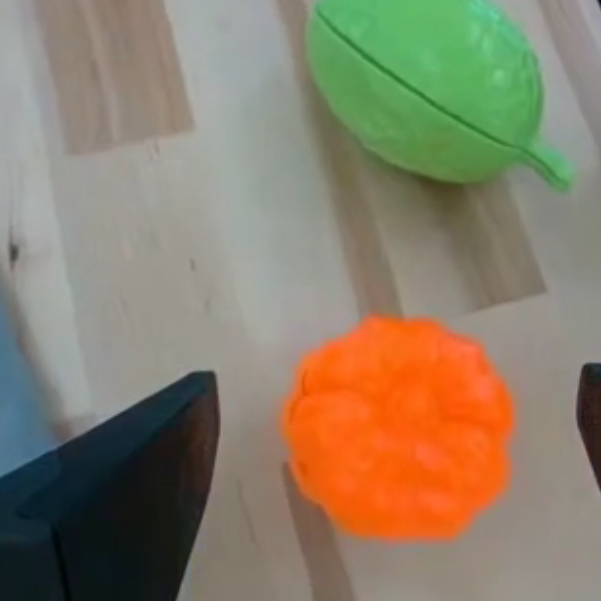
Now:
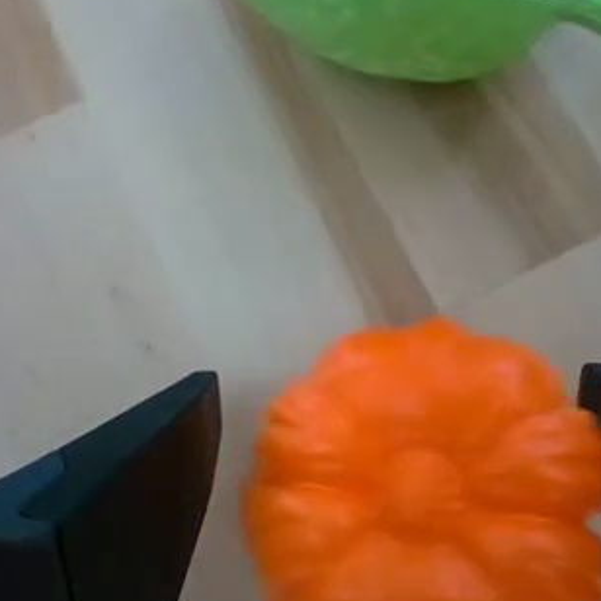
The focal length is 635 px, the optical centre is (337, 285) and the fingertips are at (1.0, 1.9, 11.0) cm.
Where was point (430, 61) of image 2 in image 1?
[434, 168]
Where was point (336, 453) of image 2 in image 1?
[355, 383]
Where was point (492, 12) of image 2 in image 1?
[476, 151]
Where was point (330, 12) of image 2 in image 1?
[379, 128]
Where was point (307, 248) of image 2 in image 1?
[329, 266]
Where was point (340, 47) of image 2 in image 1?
[380, 147]
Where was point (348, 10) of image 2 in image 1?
[390, 130]
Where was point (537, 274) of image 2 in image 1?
[478, 315]
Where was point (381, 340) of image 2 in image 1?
[392, 324]
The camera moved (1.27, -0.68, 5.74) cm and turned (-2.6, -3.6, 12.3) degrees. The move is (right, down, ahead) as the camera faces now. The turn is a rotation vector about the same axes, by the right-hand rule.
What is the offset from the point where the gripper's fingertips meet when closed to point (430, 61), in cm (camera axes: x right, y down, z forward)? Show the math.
Same point in image 1: (434, 168)
Lens distortion: small
Without the rotation = (434, 168) rotated by (2.6, 3.6, -12.3) degrees = (445, 114)
Shift in y = 114 - 61 = 53 px
Pixels from centre = 114 - 285 = -171 px
Depth = (focal length * move down - pixels from centre * move ahead) / shift = (635 * (-0.68) - (-171) * 5.74) / 53 = (-431.8 - (-981.54)) / 53 = 549.74 / 53 = 10.4 cm
Right of the camera = (x - centre x) * depth / focal length = (430 - 337) * 10.4 / 635 = 1.5 cm
Down from the camera = (y - centre y) * depth / focal length = (61 - 285) * 10.4 / 635 = -3.7 cm
Offset = (right, down, depth) - fingertips = (1.5, -3.7, 10.4) - (1.0, 1.9, 11.0) = (0.5, -5.6, -0.6) cm
Is that point where the fingertips would close? no
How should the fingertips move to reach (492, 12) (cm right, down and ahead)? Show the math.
Same point in image 1: (476, 151)
Lens distortion: small
Without the rotation = (476, 151) rotated by (2.6, 3.6, -12.3) degrees = (484, 87)
Shift in y = 87 - 12 = 75 px
Pixels from centre = 87 - 285 = -198 px
Depth = (focal length * move down - pixels from centre * move ahead) / shift = (635 * (-0.68) - (-198) * 5.74) / 75 = (-431.8 - (-1136.52)) / 75 = 704.72 / 75 = 9.4 cm
Right of the camera = (x - centre x) * depth / focal length = (492 - 337) * 9.4 / 635 = 2.3 cm
Down from the camera = (y - centre y) * depth / focal length = (12 - 285) * 9.4 / 635 = -4.0 cm
Offset = (right, down, depth) - fingertips = (2.3, -4.0, 9.4) - (1.0, 1.9, 11.0) = (1.3, -5.9, -1.6) cm
Is that point where the fingertips would close? no
